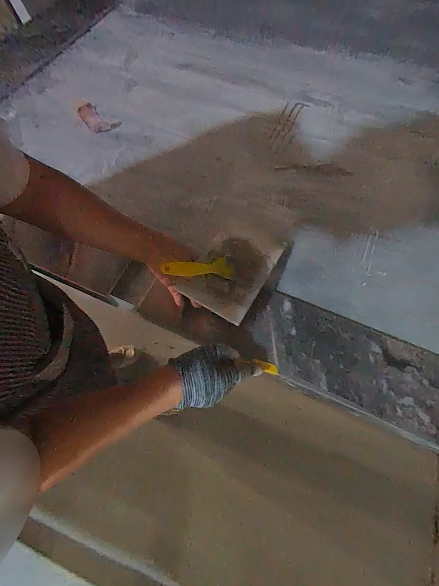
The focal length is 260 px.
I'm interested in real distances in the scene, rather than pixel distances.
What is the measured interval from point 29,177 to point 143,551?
3.141 feet

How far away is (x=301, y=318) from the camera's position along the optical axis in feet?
1.494

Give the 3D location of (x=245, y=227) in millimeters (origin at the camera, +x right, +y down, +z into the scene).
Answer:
(54, -138, 540)

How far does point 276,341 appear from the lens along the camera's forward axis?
443 mm

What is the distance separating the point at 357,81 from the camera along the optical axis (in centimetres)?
76.2

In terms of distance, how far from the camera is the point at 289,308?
464mm

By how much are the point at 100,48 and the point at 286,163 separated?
0.665 m

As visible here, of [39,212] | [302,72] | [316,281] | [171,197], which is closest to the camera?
[39,212]

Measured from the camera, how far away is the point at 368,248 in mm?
522

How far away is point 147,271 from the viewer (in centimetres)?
47.2

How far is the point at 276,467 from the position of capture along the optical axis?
110.4 centimetres

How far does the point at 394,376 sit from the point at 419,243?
283mm

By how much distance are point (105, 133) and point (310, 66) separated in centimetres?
61.3

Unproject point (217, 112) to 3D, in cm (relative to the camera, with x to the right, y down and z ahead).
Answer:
(-0.4, -46.2, 65.8)

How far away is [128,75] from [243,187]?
0.491 metres

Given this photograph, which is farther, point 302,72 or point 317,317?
point 302,72

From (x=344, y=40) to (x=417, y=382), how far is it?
920 millimetres

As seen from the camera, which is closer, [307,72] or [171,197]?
[171,197]

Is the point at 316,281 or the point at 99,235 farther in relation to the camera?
the point at 316,281

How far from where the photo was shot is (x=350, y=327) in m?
0.452

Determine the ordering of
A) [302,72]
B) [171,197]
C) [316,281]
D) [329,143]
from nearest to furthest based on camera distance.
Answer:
[316,281] < [171,197] < [329,143] < [302,72]

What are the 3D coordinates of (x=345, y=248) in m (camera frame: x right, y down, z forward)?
(0.257, -0.091, 0.525)

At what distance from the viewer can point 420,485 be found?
3.568 ft
